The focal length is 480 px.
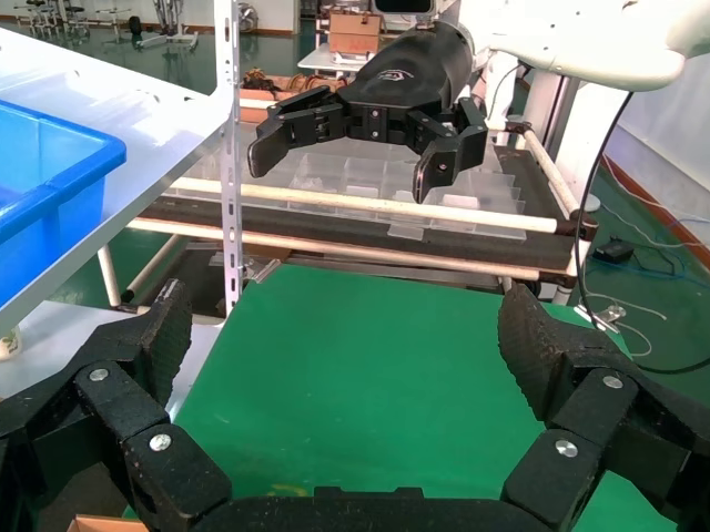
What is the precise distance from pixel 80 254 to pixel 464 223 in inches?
31.26

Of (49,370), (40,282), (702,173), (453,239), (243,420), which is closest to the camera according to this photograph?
(40,282)

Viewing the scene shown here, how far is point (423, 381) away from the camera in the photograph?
637 mm

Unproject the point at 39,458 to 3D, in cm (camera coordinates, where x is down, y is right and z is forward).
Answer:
(3.9, -6.4, 9.3)

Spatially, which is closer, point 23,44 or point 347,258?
point 23,44

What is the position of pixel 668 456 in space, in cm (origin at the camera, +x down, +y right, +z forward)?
(4.0, 6.5, 10.3)

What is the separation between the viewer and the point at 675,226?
265.3 cm

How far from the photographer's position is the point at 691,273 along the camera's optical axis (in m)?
2.383

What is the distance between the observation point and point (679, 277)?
2337 millimetres

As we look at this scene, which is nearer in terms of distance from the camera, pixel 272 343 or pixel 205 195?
pixel 272 343

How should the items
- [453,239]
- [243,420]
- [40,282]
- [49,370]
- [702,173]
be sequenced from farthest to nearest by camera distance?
1. [702,173]
2. [453,239]
3. [49,370]
4. [243,420]
5. [40,282]

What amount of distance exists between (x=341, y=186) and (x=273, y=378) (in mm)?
586

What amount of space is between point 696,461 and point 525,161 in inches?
52.09

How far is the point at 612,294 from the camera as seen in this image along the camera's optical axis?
7.154ft

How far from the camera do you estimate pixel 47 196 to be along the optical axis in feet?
0.928

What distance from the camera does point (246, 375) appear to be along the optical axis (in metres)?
0.613

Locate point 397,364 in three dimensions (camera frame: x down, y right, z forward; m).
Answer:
(0.133, 0.056, 0.658)

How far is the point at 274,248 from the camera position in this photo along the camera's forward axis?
106.3 cm

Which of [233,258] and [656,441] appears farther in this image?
[233,258]

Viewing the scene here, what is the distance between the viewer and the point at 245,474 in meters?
0.495

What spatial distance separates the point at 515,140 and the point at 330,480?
1263 millimetres

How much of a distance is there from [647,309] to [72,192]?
90.42 inches

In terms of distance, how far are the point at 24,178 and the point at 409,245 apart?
28.72 inches
